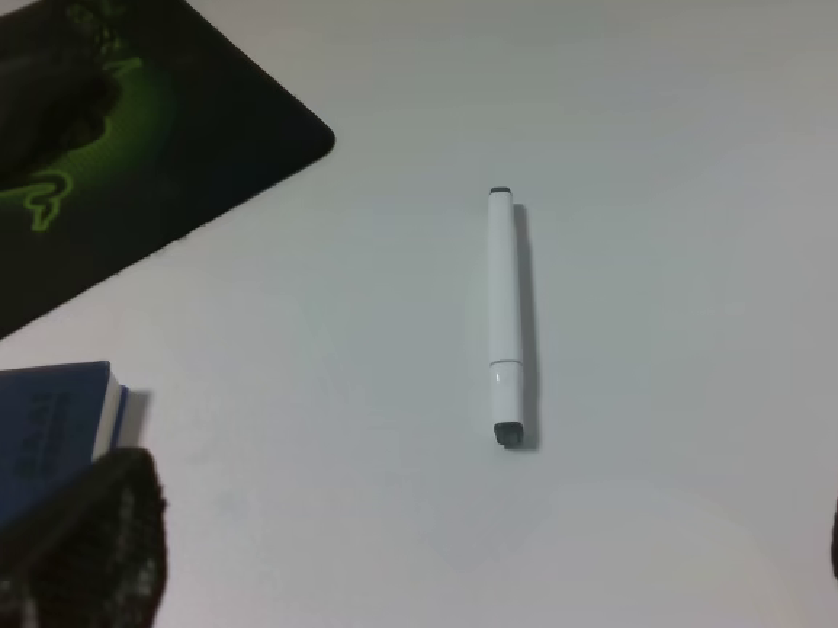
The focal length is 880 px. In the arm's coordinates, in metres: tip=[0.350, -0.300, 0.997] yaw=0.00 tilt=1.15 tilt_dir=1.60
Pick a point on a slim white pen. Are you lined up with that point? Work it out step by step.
Slim white pen: pixel (503, 316)
Going straight down, the gripper lands: below the picture
Error right in the picture ≈ 0.010 m
Error up in the picture ≈ 0.223 m
Picture right, in the arm's axes = (cos(yaw), sin(yaw)) = (cos(0.00), sin(0.00)) = (1.000, 0.000)
Picture up, in the arm's axes = (-sin(yaw), cos(yaw)) = (0.000, 1.000)
Move = error right * picture right + error up * picture up = 0.010 * (1.000, 0.000) + 0.223 * (0.000, 1.000) = (0.010, 0.223) m
Goal = tip + move = (0.350, -0.300) + (0.010, 0.223) = (0.360, -0.077) m
Distance to move = sqrt(0.010^2 + 0.223^2) = 0.223 m
Lined up (within 0.02 m)? 0.223 >= 0.02, so no
